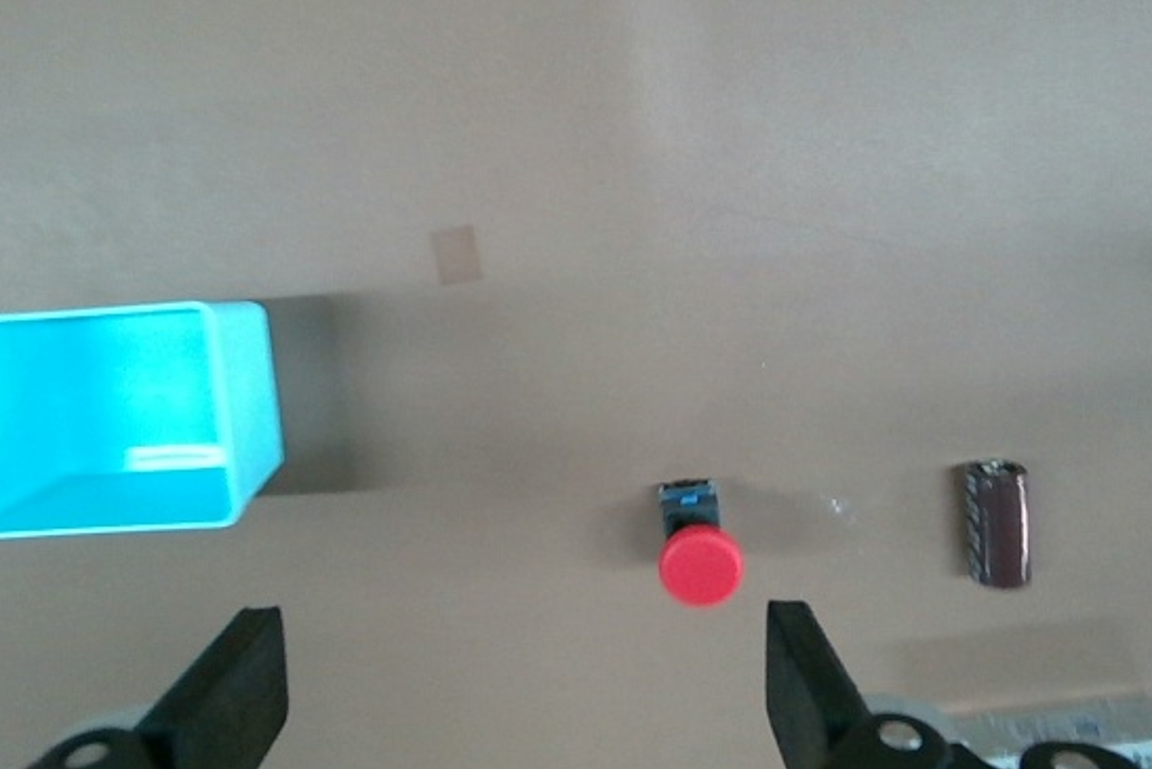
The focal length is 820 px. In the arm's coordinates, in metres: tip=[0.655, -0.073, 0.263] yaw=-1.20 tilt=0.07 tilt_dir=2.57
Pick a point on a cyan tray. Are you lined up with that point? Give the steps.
Cyan tray: pixel (249, 401)
Where the gripper would land: (593, 362)
Gap right in the picture ≈ -0.173 m
Gap up in the picture ≈ -0.011 m
Picture right, in the arm's axes = (cos(yaw), sin(yaw)) = (cos(-1.20), sin(-1.20)) = (0.362, -0.932)
Picture up, in the arm's axes = (-sin(yaw), cos(yaw)) = (0.932, 0.362)
Move = gap right * picture right + gap up * picture up = -0.173 * (0.362, -0.932) + (-0.011) * (0.932, 0.362) = (-0.073, 0.157) m
Target = tip + move = (0.655, -0.073) + (-0.073, 0.157) = (0.582, 0.084) m
Length of the move = sqrt((-0.073)^2 + 0.157^2) = 0.173 m
Lined up (within 0.02 m)? 0.173 >= 0.02, so no
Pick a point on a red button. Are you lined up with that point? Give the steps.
Red button: pixel (700, 565)
Where the gripper would land: (593, 362)
Gap right in the picture ≈ 0.051 m
Gap up in the picture ≈ -0.081 m
Picture right, in the arm's axes = (cos(yaw), sin(yaw)) = (cos(-1.20), sin(-1.20)) = (0.362, -0.932)
Picture up, in the arm's axes = (-sin(yaw), cos(yaw)) = (0.932, 0.362)
Move = gap right * picture right + gap up * picture up = 0.051 * (0.362, -0.932) + (-0.081) * (0.932, 0.362) = (-0.057, -0.077) m
Target = tip + move = (0.655, -0.073) + (-0.057, -0.077) = (0.598, -0.150) m
Length of the move = sqrt((-0.057)^2 + (-0.077)^2) = 0.096 m
Lined up (within 0.02 m)? 0.096 >= 0.02, so no
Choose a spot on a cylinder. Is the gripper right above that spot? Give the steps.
Cylinder: pixel (997, 523)
Where the gripper would land: (593, 362)
Gap right in the picture ≈ 0.213 m
Gap up in the picture ≈ -0.085 m
Picture right, in the arm's axes = (cos(yaw), sin(yaw)) = (cos(-1.20), sin(-1.20)) = (0.362, -0.932)
Picture up, in the arm's axes = (-sin(yaw), cos(yaw)) = (0.932, 0.362)
Move = gap right * picture right + gap up * picture up = 0.213 * (0.362, -0.932) + (-0.085) * (0.932, 0.362) = (-0.002, -0.229) m
Target = tip + move = (0.655, -0.073) + (-0.002, -0.229) = (0.653, -0.302) m
Length of the move = sqrt((-0.002)^2 + (-0.229)^2) = 0.229 m
Lined up (within 0.02 m)? 0.229 >= 0.02, so no
